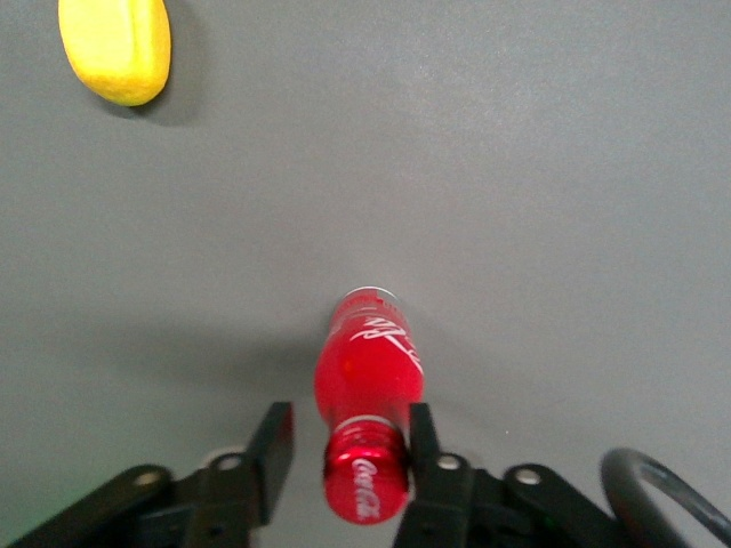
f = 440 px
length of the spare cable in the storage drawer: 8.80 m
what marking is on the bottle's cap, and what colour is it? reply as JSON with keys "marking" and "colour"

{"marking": "Coca-Cola script logo", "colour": "white"}

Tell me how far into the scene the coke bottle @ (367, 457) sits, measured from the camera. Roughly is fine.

It's about 0.12 m away.

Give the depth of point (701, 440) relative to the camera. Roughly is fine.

Depth: 0.33 m.

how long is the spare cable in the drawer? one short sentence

The spare cable in the drawer is 8.80 m long.

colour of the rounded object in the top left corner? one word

Yellow

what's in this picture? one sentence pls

A black two-fingered gripper is positioned around a red Coca-Cola bottle on a plain grey surface, with a rounded yellow object near the top left.

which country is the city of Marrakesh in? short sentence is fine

Marrakesh is in Morocco.

